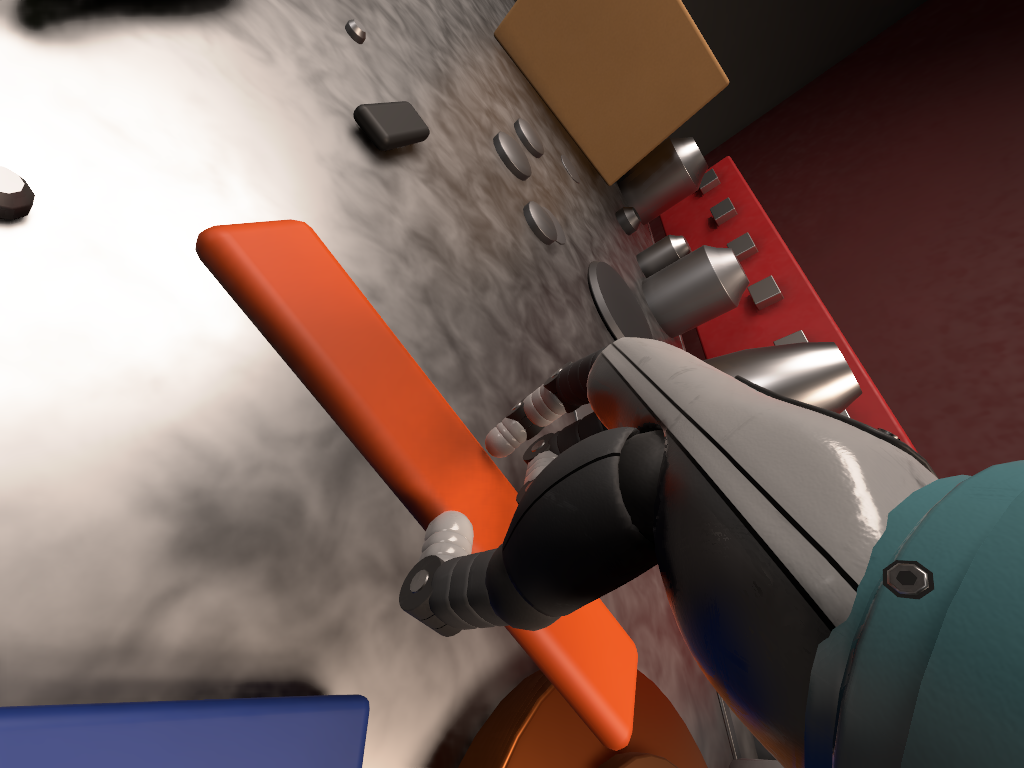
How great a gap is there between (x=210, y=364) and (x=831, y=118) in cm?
310.6

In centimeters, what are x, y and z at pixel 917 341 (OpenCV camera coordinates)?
(140.9, -14.8, 149.7)

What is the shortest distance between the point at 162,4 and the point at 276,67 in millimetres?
85

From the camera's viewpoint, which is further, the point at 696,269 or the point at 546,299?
the point at 696,269

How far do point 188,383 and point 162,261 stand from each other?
0.078 meters

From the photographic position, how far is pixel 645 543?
0.082 meters

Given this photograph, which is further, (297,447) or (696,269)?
(696,269)

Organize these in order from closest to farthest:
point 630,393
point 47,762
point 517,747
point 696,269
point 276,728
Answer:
point 630,393, point 47,762, point 276,728, point 517,747, point 696,269

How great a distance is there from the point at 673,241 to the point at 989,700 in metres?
1.286

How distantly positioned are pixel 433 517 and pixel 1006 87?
2.851 m

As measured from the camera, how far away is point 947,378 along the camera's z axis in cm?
138.8

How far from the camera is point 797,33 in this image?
7.822ft

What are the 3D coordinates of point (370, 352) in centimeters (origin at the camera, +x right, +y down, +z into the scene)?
(-5.6, -1.2, 17.0)

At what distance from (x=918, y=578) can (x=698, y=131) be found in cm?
340.5

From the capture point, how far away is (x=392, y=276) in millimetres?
402

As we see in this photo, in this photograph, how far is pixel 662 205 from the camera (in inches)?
58.42

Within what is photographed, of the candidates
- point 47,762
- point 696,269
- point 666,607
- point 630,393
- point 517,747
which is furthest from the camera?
point 696,269

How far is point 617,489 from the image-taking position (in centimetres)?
8.2

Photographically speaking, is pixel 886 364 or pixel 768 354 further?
pixel 886 364

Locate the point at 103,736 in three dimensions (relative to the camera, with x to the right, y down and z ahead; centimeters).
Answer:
(-13.5, 11.7, 14.3)

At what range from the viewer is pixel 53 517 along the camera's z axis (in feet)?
0.585

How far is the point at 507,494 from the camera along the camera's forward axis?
0.193 metres

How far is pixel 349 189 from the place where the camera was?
1.332 ft
